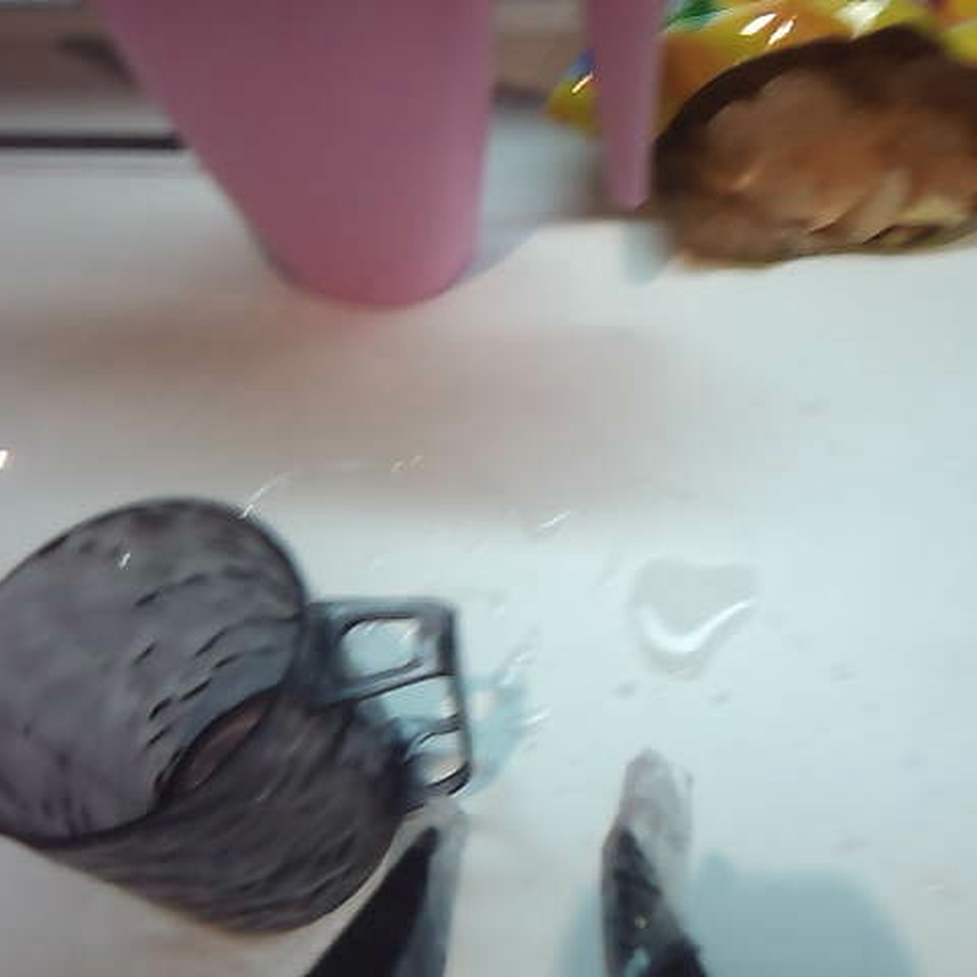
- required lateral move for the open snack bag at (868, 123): right
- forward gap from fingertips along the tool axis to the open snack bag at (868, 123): 0.34 m
